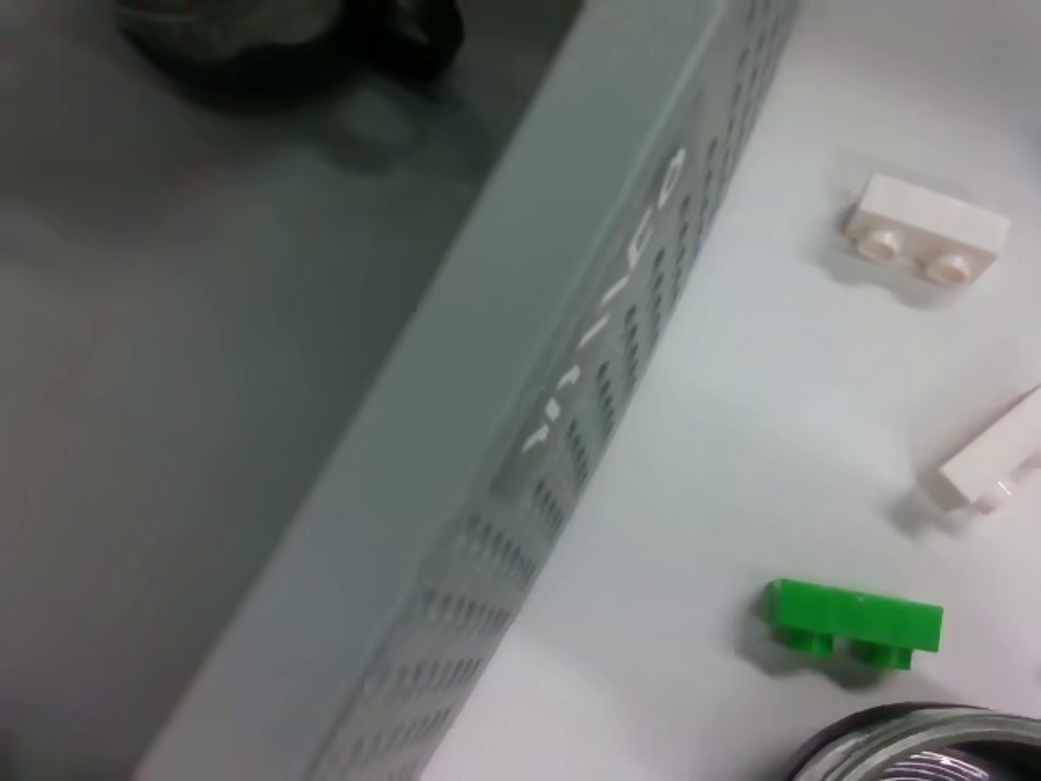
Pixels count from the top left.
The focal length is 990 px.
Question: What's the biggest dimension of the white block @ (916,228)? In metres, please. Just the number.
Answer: 0.031

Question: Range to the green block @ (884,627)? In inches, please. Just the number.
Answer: 7.9

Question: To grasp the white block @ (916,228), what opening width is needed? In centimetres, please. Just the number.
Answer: 1.9

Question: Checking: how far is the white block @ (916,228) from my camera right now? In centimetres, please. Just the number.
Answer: 22.1

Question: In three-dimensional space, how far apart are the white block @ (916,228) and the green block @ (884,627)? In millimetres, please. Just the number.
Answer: 87

